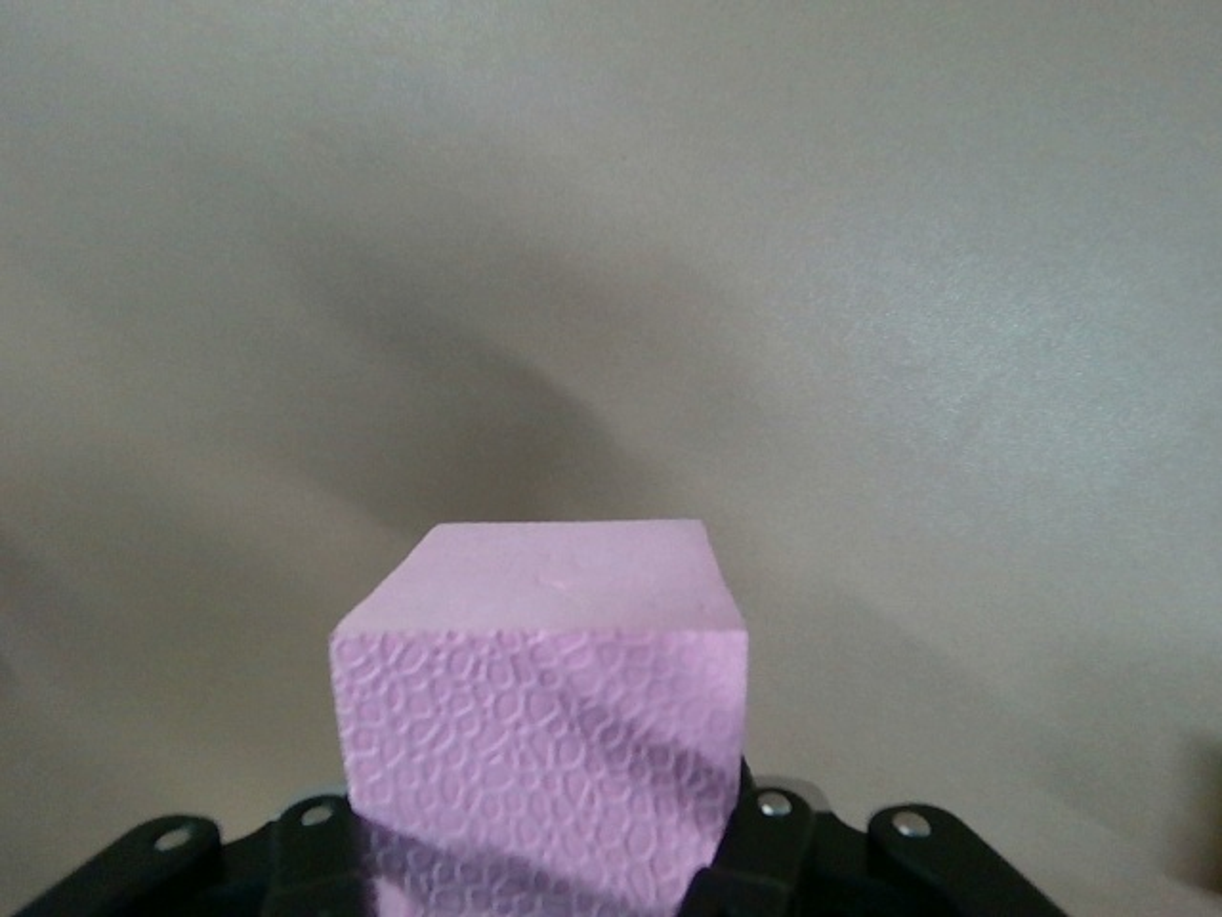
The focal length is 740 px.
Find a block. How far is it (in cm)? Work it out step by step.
Location: (541, 679)
Opposite edges: (338, 718), (743, 718)
Size in pixels = 743 - 338 = 405 px
Real size ≈ 6.0 cm
Distance from the camera = focal length × real size / size in pixels = 740 × 6.0 / 405 = 11.0 cm
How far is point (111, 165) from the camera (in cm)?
27.6
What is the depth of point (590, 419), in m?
0.269
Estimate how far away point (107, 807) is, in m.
0.343
